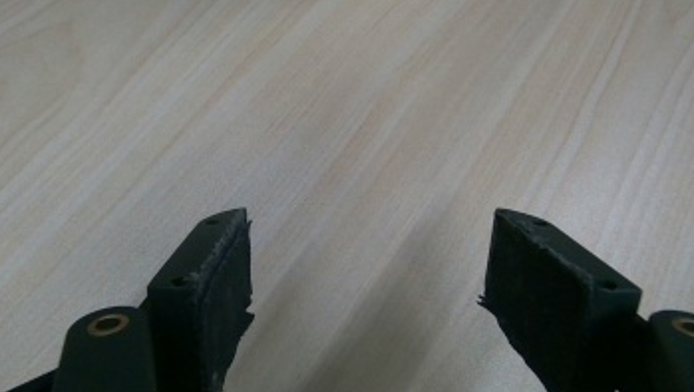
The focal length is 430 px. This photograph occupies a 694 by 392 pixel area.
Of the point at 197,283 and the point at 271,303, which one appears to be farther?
the point at 271,303

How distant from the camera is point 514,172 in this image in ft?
0.486

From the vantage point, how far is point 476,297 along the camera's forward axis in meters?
0.130

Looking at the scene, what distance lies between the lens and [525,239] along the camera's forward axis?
0.087 metres

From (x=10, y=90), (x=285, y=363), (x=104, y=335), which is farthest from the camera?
(x=10, y=90)

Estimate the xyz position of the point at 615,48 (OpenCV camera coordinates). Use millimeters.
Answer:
(105, -58, 174)

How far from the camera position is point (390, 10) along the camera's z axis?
16.9cm

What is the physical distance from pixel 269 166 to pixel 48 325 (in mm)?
78

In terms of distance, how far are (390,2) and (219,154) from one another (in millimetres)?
90

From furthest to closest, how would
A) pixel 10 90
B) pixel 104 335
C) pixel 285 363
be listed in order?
pixel 10 90, pixel 285 363, pixel 104 335

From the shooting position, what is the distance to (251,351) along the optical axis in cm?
11.8

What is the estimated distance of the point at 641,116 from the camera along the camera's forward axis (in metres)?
0.163

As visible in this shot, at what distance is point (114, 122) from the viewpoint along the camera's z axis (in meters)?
0.140

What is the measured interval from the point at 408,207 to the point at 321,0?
8.9cm

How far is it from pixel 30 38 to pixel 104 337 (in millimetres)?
139

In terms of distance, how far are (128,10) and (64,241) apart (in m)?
0.088

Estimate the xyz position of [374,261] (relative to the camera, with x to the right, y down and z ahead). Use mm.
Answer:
(8, 20, 131)

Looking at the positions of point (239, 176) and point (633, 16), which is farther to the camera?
point (633, 16)

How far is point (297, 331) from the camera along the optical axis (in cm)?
12.1

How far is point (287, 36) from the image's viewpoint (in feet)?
0.526

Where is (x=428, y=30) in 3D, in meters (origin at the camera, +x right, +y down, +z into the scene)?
(0.031, -0.063, 0.168)

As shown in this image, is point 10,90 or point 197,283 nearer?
point 197,283

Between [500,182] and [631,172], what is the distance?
0.159 feet
